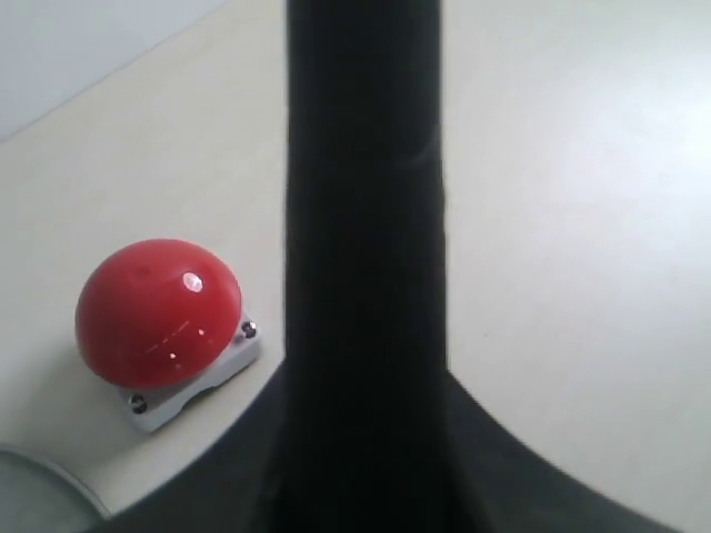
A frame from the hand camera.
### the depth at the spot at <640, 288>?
369 mm

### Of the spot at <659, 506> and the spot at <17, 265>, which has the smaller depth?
the spot at <659, 506>

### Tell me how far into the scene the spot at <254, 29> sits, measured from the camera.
526 mm

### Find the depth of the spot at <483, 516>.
60 mm

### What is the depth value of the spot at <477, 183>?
420 mm

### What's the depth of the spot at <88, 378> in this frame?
335 mm

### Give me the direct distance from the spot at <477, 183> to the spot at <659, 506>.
235 mm

